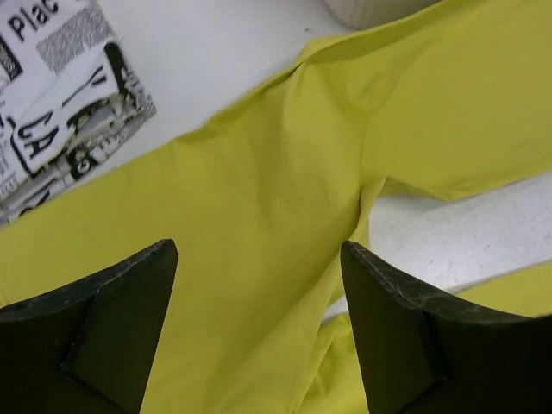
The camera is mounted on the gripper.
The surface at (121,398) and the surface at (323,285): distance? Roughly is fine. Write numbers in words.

two hundred twenty-one millimetres

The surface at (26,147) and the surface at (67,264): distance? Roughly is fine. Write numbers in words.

one hundred eighteen millimetres

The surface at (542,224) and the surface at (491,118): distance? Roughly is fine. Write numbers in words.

one hundred thirteen millimetres

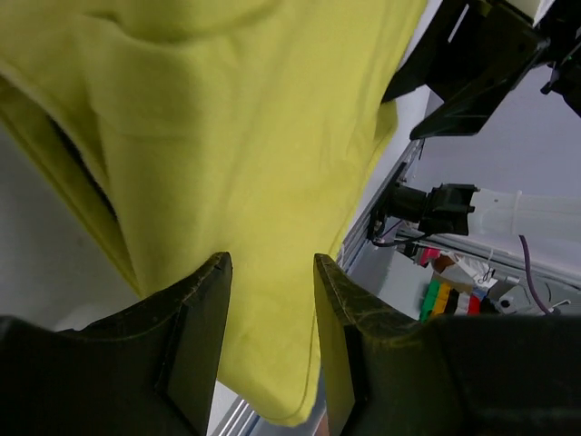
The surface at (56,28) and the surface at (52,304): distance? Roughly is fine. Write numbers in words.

eighty-seven millimetres

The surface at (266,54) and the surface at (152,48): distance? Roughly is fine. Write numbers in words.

sixty-one millimetres

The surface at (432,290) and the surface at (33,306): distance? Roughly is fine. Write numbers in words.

three thousand two hundred sixty-one millimetres

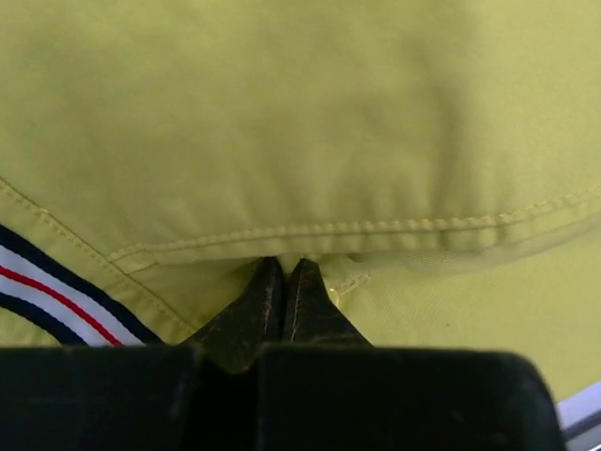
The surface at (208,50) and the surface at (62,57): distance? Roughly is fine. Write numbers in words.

thirty-eight millimetres

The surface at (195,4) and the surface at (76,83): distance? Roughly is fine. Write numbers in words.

thirty-eight millimetres

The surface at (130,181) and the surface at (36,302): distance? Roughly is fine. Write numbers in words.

fifty-one millimetres

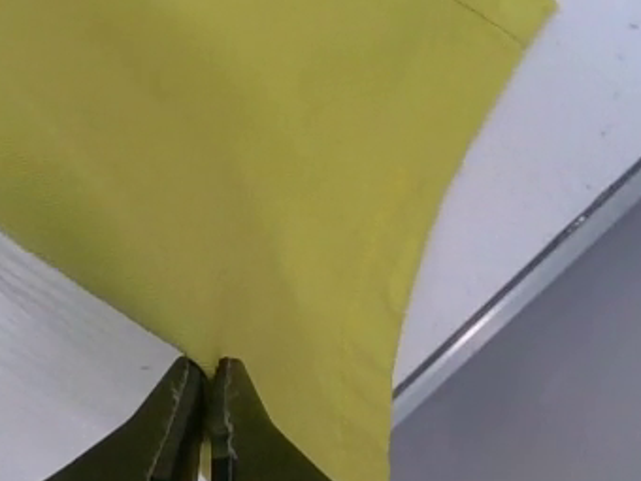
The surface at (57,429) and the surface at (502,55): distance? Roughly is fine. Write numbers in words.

one hundred eighty-nine millimetres

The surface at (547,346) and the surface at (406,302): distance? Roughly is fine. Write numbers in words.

seventy-two millimetres

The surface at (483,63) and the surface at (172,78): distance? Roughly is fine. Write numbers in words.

ninety-nine millimetres

